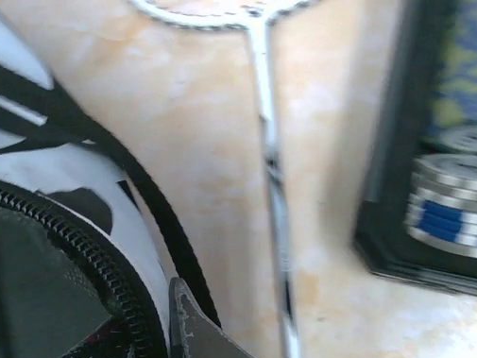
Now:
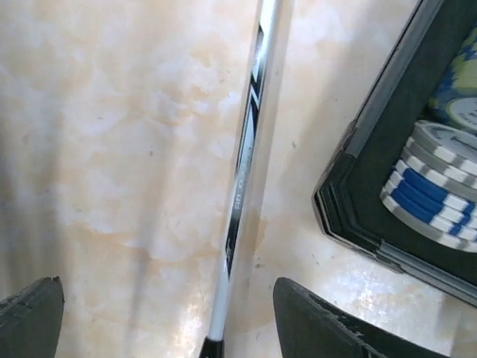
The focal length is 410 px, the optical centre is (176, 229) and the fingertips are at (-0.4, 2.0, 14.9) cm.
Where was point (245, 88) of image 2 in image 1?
[264, 168]
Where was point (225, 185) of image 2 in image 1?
[268, 253]
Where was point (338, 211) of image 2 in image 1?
[373, 251]
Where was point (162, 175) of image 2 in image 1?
[213, 258]
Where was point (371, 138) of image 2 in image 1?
[385, 182]
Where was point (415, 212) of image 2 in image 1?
[443, 235]
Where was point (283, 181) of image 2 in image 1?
[320, 237]
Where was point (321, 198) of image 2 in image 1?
[360, 244]
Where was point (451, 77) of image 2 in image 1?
[430, 117]
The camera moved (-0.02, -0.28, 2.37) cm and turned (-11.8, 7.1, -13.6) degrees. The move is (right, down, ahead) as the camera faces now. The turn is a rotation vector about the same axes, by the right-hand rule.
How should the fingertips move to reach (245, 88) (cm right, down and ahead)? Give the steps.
Match in image 1: (264, 168)
Lens distortion: small
Corrected for the turn = (264, 168) rotated by (11.8, -7.1, 13.6) degrees = (237, 98)
Shift in y = 98 − 88 = 10 px
Pixels from centre = 98 − 229 = -131 px
Depth = (focal length × move down − pixels from centre × move ahead) ÷ shift = (410 × (-0.28) − (-131) × 2.37) ÷ 10 = (-114.8 − (-310.47)) ÷ 10 = 195.67 ÷ 10 = 19.6 cm
Right of the camera = (x − centre x) × depth ÷ focal length = (245 − 176) × 19.6 ÷ 410 = 3.3 cm
Down from the camera = (y − centre y) × depth ÷ focal length = (88 − 229) × 19.6 ÷ 410 = -6.7 cm
Offset = (right, down, depth) − fingertips = (3.3, -6.7, 19.6) − (-0.4, 2.0, 14.9) = (3.7, -8.7, 4.7) cm
Is that point where the fingertips would close? no
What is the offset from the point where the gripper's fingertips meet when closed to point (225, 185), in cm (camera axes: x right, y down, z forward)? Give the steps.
Match in image 1: (268, 253)
Lens distortion: small
Corrected for the turn = (268, 253) rotated by (11.8, -7.1, 13.6) degrees = (218, 184)
Shift in x = 218 − 225 = -7 px, too small to triangulate
Depth by eye ≈ 20.4 cm
Right of the camera = (x − centre x) × depth ÷ focal length = (225 − 176) × 20.4 ÷ 410 = 2.4 cm
Down from the camera = (y − centre y) × depth ÷ focal length = (185 − 229) × 20.4 ÷ 410 = -2.2 cm
Offset = (right, down, depth) − fingertips = (2.4, -2.2, 20.4) − (-0.4, 2.0, 14.9) = (2.8, -4.2, 5.5) cm
Is that point where the fingertips would close? no
